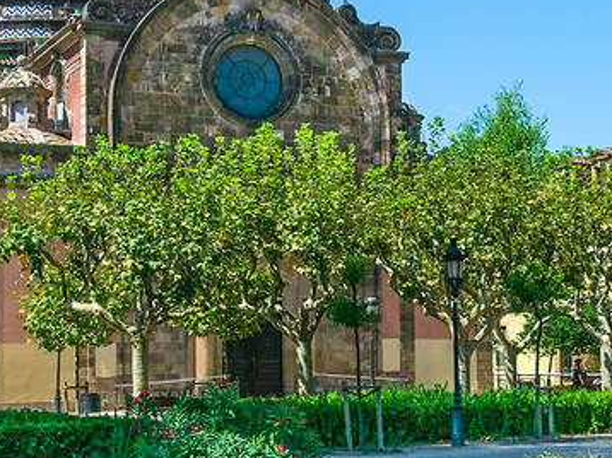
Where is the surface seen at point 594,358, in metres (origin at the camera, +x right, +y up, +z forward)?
(11.62, -5.22, 55.98)

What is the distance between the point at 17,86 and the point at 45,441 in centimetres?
2005

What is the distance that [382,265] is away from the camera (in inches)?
1405

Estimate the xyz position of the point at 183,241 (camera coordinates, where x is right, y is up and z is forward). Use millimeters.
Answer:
(-2619, -274, 30483)

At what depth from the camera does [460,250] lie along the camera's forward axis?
30.4 m

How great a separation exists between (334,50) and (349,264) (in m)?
14.2

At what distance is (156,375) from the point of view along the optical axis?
4014 centimetres

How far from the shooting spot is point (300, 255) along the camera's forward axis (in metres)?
32.6

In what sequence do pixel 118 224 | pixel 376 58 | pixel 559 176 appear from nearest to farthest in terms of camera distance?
1. pixel 118 224
2. pixel 559 176
3. pixel 376 58

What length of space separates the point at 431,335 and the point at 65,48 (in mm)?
14096

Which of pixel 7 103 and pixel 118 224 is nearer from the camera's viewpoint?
pixel 118 224

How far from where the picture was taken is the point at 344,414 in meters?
27.7

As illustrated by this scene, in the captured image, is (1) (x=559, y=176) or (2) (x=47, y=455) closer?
(2) (x=47, y=455)

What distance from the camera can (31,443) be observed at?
23.1 m

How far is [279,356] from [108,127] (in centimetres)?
845

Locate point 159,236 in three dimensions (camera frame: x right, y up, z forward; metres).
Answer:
(-3.11, -0.16, 30.28)

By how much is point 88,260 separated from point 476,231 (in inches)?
363

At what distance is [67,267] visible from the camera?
106ft

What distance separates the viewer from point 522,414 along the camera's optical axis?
30.3 meters

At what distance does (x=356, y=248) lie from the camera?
33.1 m

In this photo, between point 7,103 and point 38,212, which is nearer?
point 38,212

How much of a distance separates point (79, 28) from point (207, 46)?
3.73m

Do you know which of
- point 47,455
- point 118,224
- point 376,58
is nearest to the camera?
point 47,455
